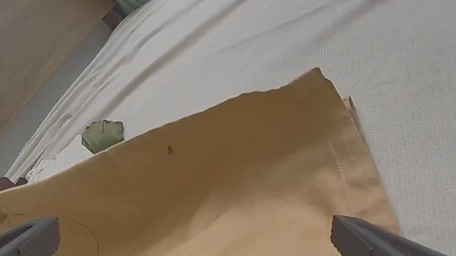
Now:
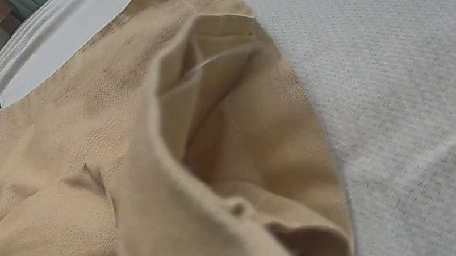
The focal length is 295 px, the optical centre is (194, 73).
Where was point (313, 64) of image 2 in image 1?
[414, 234]
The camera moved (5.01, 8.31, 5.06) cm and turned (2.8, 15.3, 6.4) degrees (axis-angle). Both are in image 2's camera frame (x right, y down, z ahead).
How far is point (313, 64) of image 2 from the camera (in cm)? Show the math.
Same point in image 1: (414, 234)
Lens distortion: too large to triangulate
Depth ≈ 9.5 cm
